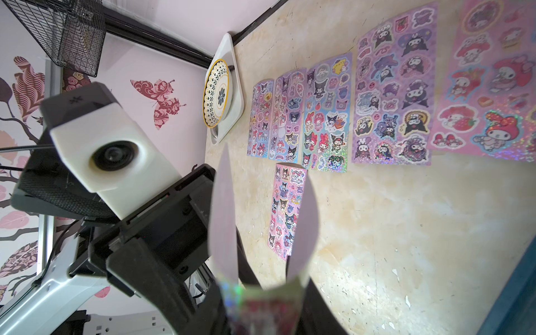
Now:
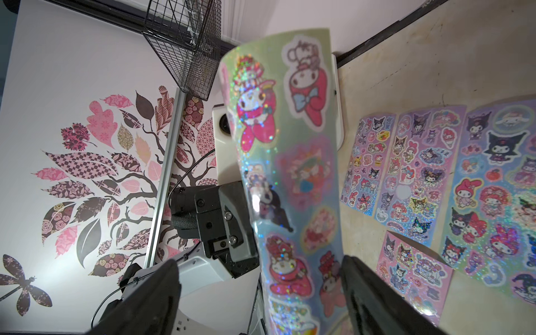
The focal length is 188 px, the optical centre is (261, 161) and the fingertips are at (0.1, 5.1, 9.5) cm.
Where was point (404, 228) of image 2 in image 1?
[284, 156]
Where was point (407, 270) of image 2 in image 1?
[287, 182]
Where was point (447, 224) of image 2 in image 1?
[303, 144]
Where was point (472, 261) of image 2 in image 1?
[313, 160]
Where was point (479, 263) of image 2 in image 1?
[316, 160]
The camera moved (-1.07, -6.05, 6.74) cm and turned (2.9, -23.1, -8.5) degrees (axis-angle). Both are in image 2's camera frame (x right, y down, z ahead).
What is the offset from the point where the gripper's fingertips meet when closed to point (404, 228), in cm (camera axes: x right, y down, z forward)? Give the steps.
Match in image 1: (284, 156)
Lens distortion: small, but non-square pixels can throw off triangulation
Estimated depth: about 26.3 cm
Right of the camera: about 20.2 cm
Down from the camera: about 8.8 cm
From the fingertips = (right, down, depth) - fingertips = (20.2, 8.8, 26.3) - (0.1, 5.1, 9.5) = (20.1, 3.7, 16.8) cm
Between the fingers? no
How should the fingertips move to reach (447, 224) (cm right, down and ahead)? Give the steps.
Match in image 1: (303, 144)
Lens distortion: small, but non-square pixels can throw off triangulation
Estimated depth: about 22.1 cm
Right of the camera: about 22.0 cm
Down from the camera: about 7.0 cm
From the fingertips = (right, down, depth) - fingertips = (22.0, 7.0, 22.1) - (0.1, 5.1, 9.5) = (21.9, 1.9, 12.6) cm
Between the fingers? no
